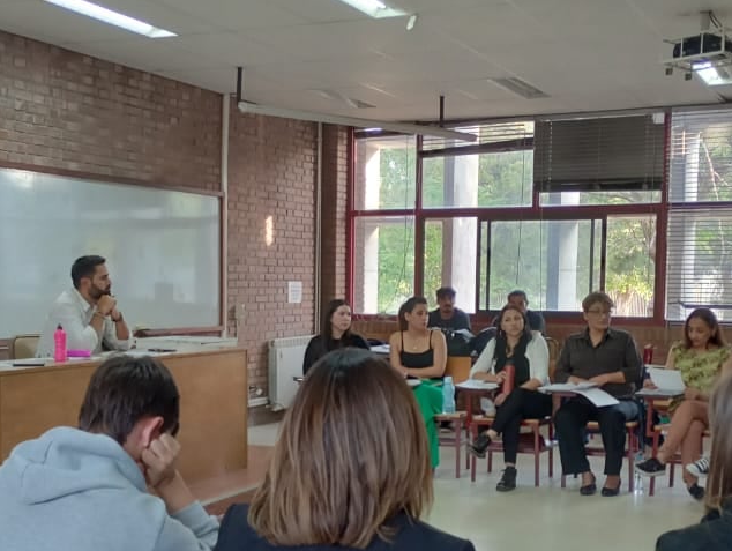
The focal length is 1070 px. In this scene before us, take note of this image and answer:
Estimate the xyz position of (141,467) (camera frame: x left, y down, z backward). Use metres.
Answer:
(0.46, 0.39, -2.14)

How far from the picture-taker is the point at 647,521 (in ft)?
20.7

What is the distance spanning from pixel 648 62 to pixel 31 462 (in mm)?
7180

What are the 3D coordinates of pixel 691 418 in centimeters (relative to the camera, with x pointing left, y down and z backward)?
(-205, 92, -699)

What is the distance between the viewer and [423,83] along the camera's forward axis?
8.98 meters

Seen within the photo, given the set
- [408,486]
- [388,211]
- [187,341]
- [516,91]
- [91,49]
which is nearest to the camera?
[408,486]

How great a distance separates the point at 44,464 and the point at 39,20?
5594 mm

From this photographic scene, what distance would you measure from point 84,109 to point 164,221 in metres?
1.23

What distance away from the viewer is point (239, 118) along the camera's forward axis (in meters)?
9.88

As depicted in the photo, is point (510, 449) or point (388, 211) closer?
point (510, 449)

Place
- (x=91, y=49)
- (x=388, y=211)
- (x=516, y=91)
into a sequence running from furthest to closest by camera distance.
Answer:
(x=388, y=211), (x=516, y=91), (x=91, y=49)

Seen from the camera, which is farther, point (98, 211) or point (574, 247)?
point (574, 247)

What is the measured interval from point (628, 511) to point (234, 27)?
393 cm

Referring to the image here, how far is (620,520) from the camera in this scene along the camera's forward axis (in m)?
6.30

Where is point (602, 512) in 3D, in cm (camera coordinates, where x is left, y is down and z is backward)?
(-141, 143, -652)

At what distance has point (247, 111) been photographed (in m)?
8.72

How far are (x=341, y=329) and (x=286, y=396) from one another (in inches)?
106

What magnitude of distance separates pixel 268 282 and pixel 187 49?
311 centimetres

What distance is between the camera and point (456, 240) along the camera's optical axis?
1084 centimetres

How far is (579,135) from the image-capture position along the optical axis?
1037cm

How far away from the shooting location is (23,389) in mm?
4842

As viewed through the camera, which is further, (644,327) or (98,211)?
(644,327)

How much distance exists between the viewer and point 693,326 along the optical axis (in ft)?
24.4
